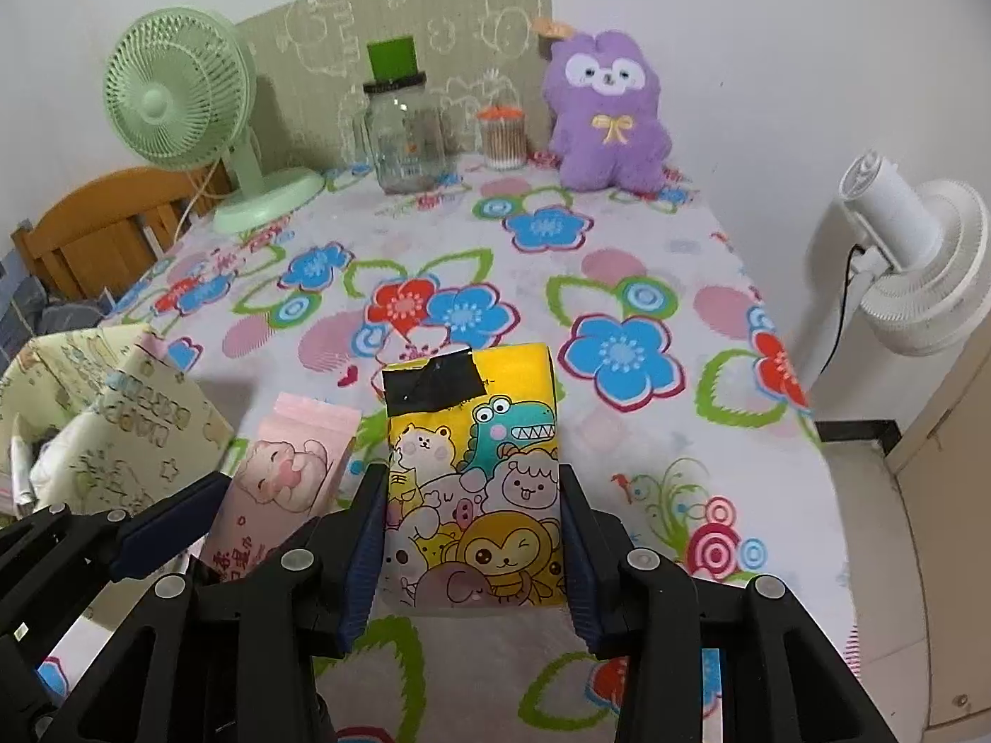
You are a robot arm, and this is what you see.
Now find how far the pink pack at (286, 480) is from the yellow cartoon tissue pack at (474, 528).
approx. 7.1 centimetres
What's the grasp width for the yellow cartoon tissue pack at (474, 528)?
approx. 4.3 centimetres
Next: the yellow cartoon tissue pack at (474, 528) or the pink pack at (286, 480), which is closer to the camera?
the yellow cartoon tissue pack
